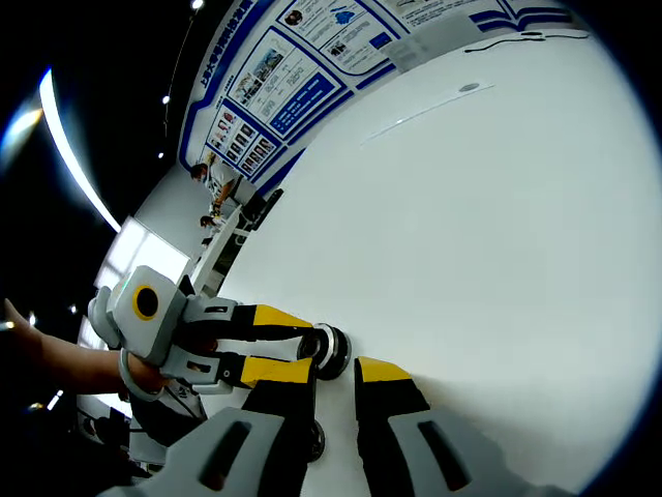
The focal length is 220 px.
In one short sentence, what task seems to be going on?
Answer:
Two grippers are handling a small round black and silver object over a white table.
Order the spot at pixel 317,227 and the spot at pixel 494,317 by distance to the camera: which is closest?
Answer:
the spot at pixel 494,317
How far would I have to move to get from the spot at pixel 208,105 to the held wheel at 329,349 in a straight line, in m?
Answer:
roughly 3.546 meters
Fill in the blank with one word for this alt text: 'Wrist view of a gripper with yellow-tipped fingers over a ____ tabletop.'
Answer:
White
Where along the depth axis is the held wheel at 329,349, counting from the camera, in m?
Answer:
roughly 0.138 meters
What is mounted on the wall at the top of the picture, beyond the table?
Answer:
Blue and white display boards
